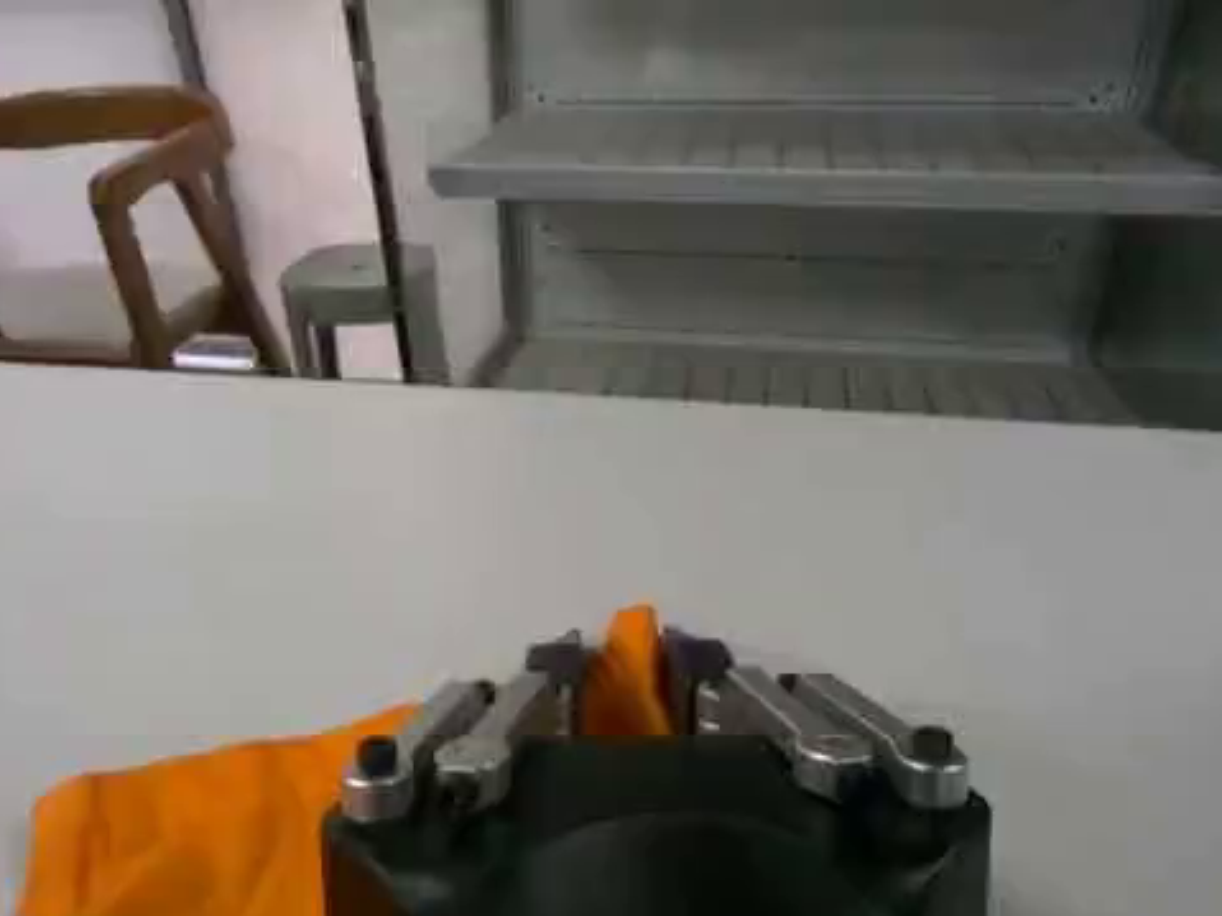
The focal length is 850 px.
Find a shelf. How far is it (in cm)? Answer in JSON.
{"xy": [853, 164], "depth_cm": 95.8}
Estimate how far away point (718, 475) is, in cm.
30.2
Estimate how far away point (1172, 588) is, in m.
0.243
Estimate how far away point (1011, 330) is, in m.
1.296
